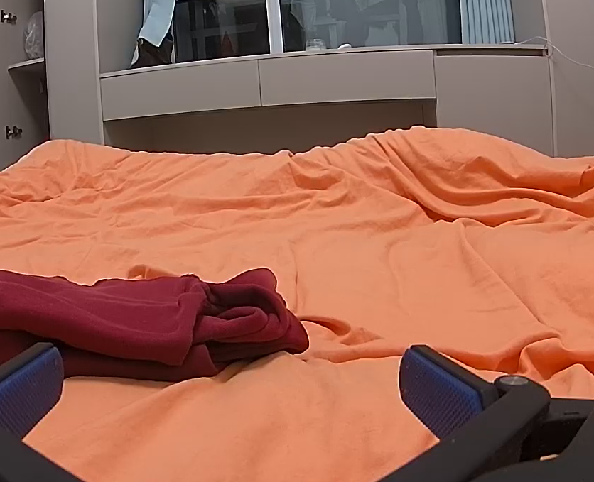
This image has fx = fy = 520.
The distance from the camera to the point at x=127, y=133 is eighty-seven inches.
The distance from the camera to the point at x=101, y=313 is twelve inches.
The distance from the camera to the point at x=483, y=207 is thirty-six inches.
The distance from the camera to the point at x=266, y=259 is twenty-eight inches.
The distance from the camera to the point at x=11, y=131 is eighty-seven inches.
The distance from the camera to the point at x=47, y=26 is eighty inches.
The distance from the camera to the point at x=284, y=363 is thirteen inches.
